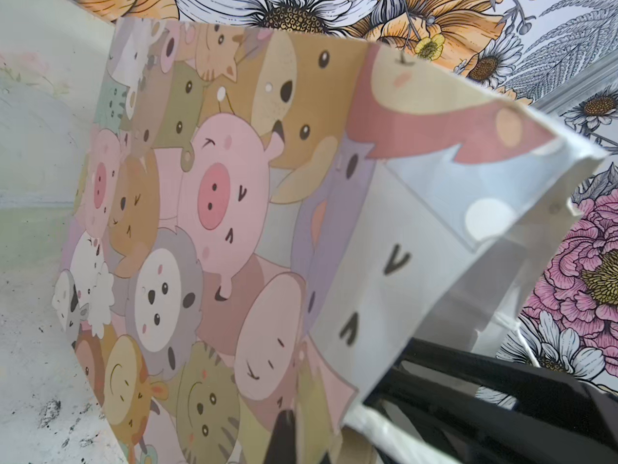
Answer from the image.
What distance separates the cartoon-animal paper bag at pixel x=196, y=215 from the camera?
14.8 cm
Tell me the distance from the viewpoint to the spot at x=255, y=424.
10.7 cm
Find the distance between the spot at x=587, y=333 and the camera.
67.0 cm
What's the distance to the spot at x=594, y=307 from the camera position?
67.1 cm
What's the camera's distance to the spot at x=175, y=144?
16.4 cm
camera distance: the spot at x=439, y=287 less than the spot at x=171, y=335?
yes
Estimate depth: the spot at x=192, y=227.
14.9 cm
